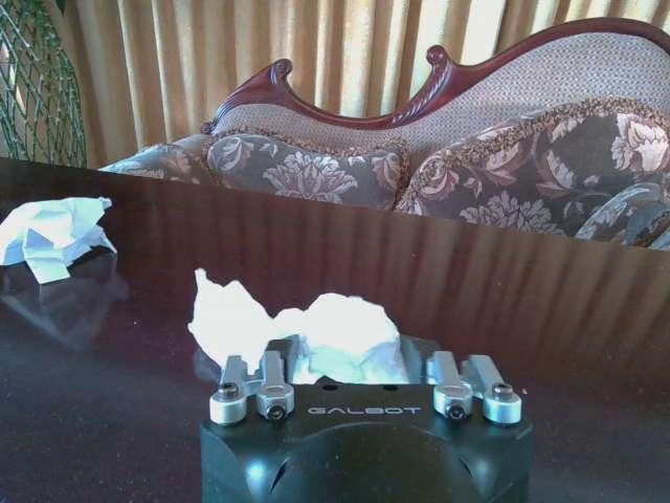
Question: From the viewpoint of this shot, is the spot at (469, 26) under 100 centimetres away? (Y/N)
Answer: N

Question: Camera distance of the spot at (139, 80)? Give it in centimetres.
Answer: 222.6

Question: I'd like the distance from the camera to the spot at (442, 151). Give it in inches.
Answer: 51.7

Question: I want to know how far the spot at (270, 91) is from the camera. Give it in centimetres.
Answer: 156.7

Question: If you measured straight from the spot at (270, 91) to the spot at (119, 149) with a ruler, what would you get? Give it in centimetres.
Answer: 136.2

